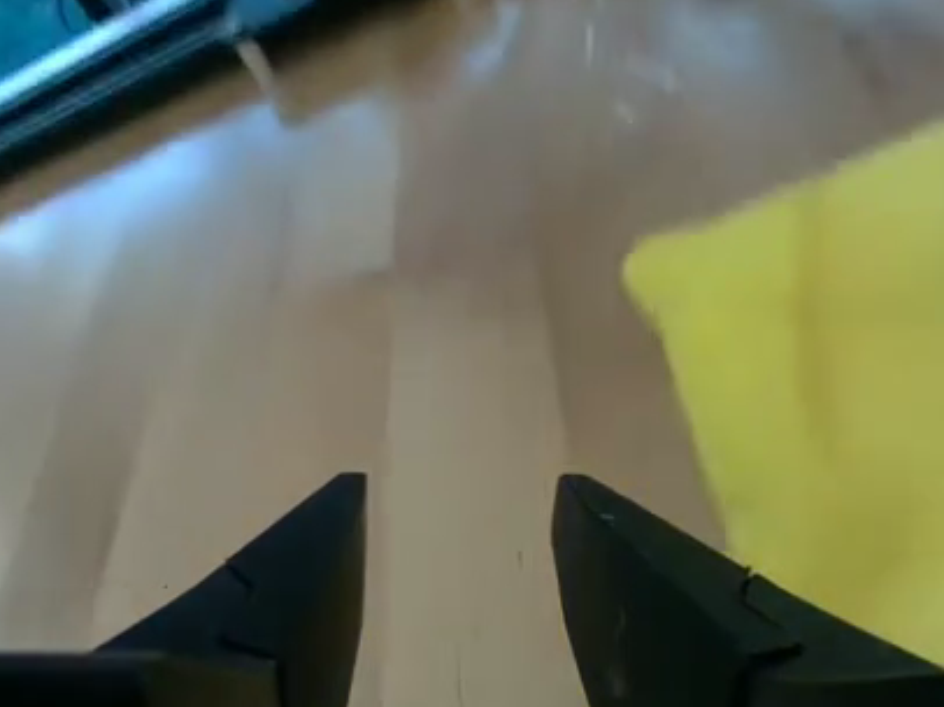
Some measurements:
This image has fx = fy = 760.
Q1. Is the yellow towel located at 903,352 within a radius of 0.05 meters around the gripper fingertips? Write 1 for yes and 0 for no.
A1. 0

